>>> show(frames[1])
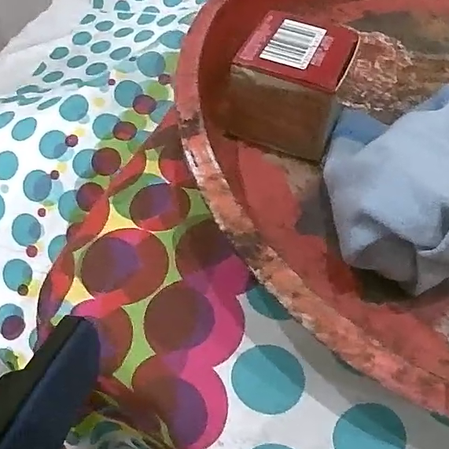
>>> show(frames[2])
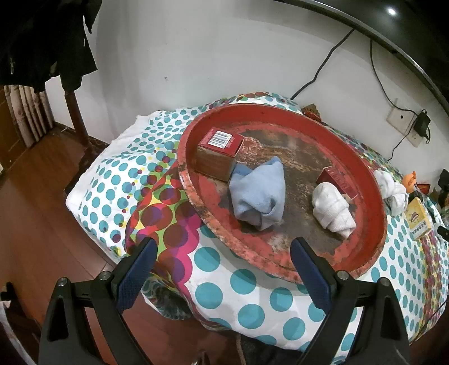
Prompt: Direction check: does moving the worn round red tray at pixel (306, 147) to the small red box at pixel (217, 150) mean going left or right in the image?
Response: Left

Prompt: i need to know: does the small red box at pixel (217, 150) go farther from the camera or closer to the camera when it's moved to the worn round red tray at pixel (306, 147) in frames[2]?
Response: Farther

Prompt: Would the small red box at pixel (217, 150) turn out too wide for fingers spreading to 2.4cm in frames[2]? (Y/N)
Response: Y

